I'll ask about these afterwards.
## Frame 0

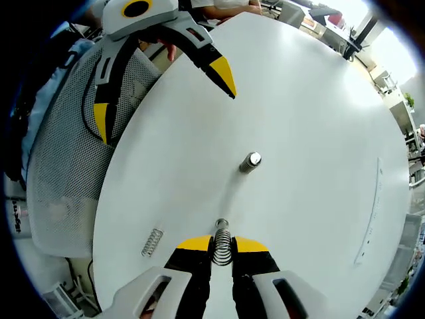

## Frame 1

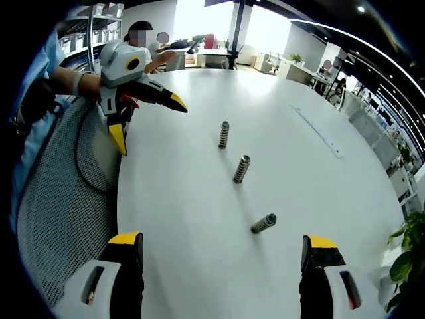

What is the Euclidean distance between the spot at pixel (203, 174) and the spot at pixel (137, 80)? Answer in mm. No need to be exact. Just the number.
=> 219
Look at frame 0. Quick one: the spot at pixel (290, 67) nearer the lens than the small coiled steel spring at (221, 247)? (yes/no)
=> no
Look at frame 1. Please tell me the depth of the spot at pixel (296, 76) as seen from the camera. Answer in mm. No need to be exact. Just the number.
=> 2661
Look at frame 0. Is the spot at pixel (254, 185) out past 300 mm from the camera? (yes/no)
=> no
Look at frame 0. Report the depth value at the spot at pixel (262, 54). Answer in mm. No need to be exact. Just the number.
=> 230
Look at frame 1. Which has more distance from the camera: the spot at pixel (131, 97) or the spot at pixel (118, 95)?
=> spot at pixel (131, 97)
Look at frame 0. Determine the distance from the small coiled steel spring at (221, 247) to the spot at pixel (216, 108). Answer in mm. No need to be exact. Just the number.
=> 190
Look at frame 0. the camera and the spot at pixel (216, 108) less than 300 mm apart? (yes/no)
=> yes
